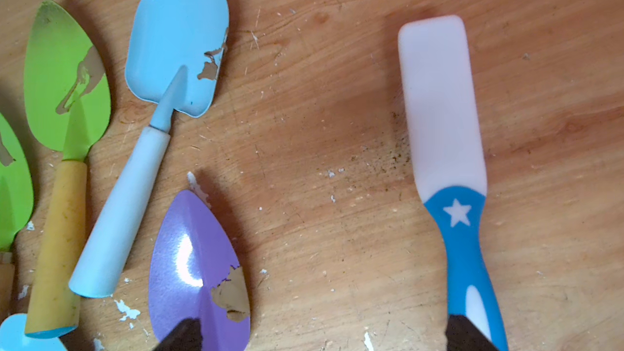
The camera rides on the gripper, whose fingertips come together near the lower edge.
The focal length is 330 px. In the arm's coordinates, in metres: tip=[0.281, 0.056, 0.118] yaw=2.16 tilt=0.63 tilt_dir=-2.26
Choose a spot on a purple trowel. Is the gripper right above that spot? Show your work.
Purple trowel: at (197, 276)
Spot straight below the gripper: (362, 263)
Gap right in the image ≈ -0.105 m
Gap up in the image ≈ -0.010 m
Image right, in the arm's axes = (cos(yaw), sin(yaw)) = (cos(2.16), sin(2.16)) = (-0.556, 0.831)
Image up, in the arm's axes = (-sin(yaw), cos(yaw)) = (-0.831, -0.556)
Move = gap right × image right + gap up × image up = -0.105 × (-0.556, 0.831) + (-0.010) × (-0.831, -0.556) = (0.067, -0.082) m
New position = tip + move = (0.281, 0.056) + (0.067, -0.082) = (0.348, -0.026) m
Distance to move = √(0.067² + (-0.082)²) = 0.106 m
Lined up (within 0.02 m)? 0.106 ≥ 0.02, so no
